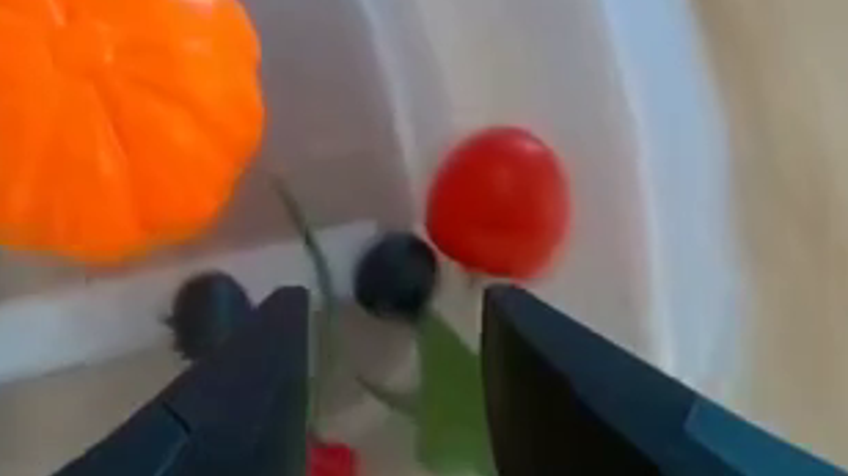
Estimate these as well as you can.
If you measured both the small red cherry tomato located at (496, 202) and the orange mandarin, which would turn out narrower?
=> The small red cherry tomato
Horizontally speaking, does the orange mandarin need to move left or right to be in the middle of the image?
=> Right
If the orange mandarin were slid to the small red cherry tomato located at (496, 202), which way would it move in the image, down or up?
=> Down
